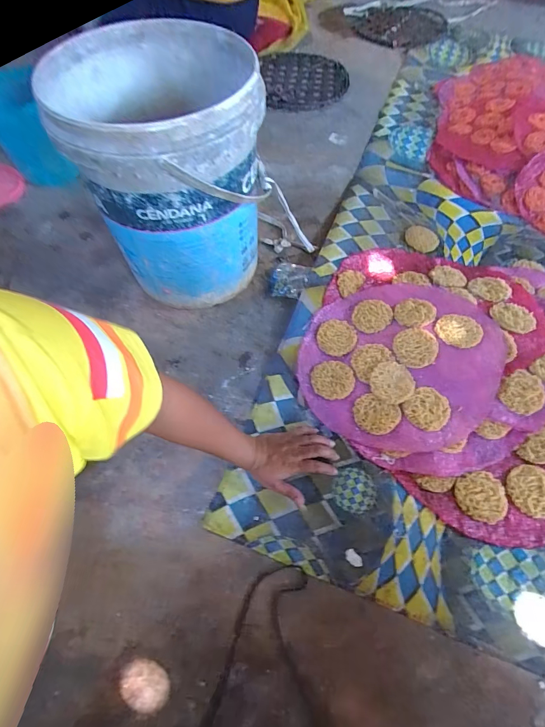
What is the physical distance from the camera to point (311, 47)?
1402 mm

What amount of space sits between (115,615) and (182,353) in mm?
416

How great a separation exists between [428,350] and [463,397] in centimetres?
9.7

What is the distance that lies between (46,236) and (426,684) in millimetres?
1080

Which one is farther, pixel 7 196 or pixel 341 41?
pixel 341 41

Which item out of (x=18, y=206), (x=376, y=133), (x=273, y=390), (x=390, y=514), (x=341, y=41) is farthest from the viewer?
(x=341, y=41)

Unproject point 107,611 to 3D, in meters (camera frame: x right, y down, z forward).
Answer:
(-0.226, 0.338, 0.501)

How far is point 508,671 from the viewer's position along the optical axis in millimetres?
464

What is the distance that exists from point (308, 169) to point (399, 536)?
0.89m

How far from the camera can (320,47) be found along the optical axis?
1.40 meters

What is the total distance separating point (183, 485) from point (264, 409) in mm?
181

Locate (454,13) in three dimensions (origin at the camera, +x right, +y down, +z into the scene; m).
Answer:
(0.696, -1.337, 1.400)

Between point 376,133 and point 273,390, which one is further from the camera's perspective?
point 376,133

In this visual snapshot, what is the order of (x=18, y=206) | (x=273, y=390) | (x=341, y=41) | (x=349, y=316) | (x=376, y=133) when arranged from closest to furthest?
(x=273, y=390) → (x=349, y=316) → (x=18, y=206) → (x=376, y=133) → (x=341, y=41)

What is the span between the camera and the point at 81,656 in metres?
0.47

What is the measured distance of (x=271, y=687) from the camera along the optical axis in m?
0.46

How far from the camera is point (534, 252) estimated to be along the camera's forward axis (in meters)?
0.82

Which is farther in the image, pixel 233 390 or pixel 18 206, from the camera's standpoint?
pixel 18 206

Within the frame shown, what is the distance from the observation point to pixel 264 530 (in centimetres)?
54.7

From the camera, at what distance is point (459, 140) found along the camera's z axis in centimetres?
100.0

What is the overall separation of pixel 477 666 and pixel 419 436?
0.979 feet

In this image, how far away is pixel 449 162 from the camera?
0.97 metres

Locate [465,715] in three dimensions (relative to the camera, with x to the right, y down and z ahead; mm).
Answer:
(235, 429, 447)
